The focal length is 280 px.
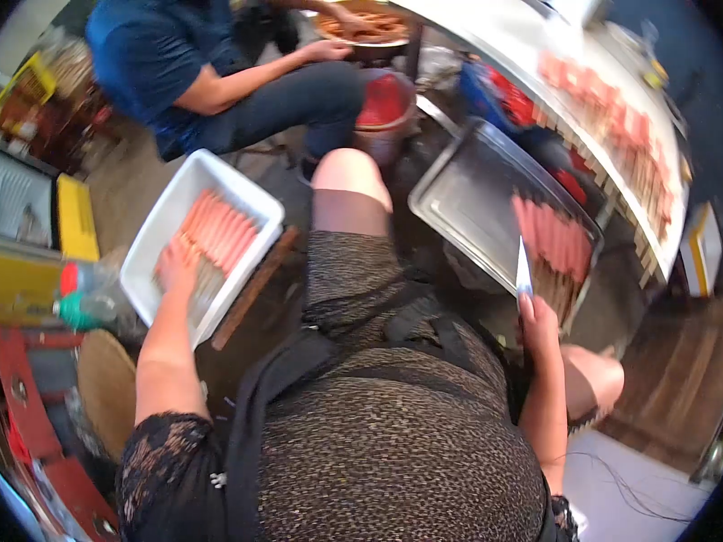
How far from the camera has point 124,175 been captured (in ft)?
3.96

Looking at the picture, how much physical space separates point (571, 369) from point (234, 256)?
685 millimetres

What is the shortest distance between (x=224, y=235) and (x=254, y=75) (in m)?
0.35

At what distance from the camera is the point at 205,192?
0.55m

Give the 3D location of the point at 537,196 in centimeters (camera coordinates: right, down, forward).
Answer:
(43.5, -17.9, 56.9)

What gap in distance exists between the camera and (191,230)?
21.49 inches

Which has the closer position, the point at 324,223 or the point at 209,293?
the point at 324,223

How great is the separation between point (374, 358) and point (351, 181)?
0.877ft

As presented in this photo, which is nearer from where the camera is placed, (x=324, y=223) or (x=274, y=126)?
(x=324, y=223)

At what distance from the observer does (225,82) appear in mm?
400

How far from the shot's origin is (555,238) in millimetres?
523

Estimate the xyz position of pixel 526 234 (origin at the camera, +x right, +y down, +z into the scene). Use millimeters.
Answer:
(378, -81, 553)

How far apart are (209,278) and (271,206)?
0.23m

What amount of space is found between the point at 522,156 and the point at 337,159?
485mm

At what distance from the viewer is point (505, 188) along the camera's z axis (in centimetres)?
58.3

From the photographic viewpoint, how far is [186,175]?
0.48 metres

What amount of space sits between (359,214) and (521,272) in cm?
29.1

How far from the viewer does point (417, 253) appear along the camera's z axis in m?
0.82

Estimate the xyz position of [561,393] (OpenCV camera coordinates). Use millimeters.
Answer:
(310, 192, 317)

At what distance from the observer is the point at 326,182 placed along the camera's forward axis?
16.25 inches
